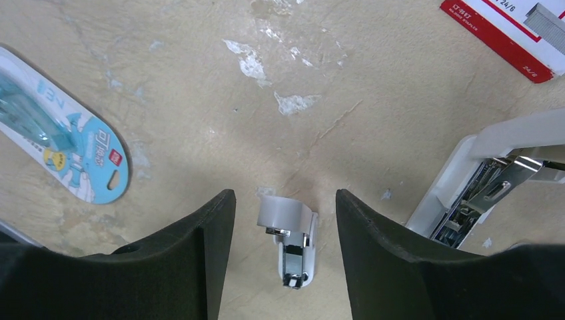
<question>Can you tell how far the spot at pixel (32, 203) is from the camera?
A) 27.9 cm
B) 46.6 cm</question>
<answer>A</answer>
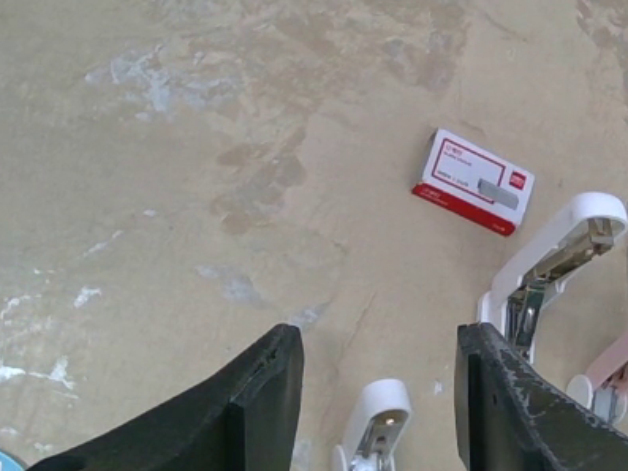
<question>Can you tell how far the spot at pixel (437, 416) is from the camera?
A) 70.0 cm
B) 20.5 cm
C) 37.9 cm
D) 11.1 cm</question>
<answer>C</answer>
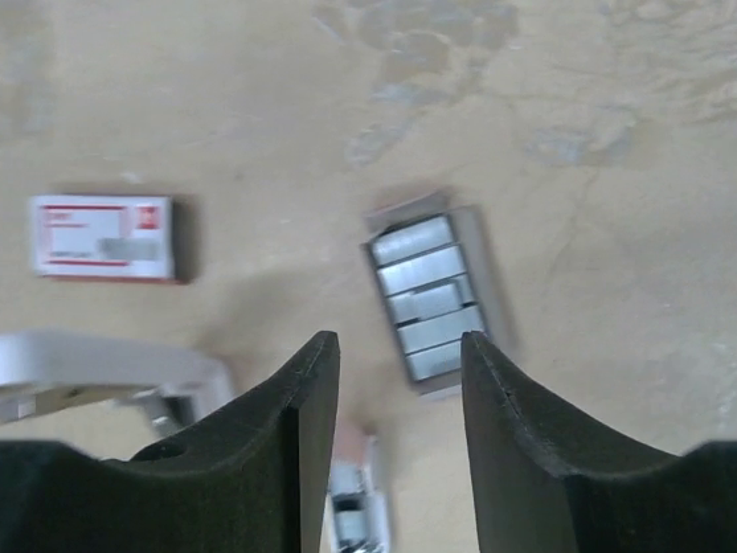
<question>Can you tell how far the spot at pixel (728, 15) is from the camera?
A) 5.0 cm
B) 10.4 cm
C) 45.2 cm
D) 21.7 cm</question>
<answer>D</answer>
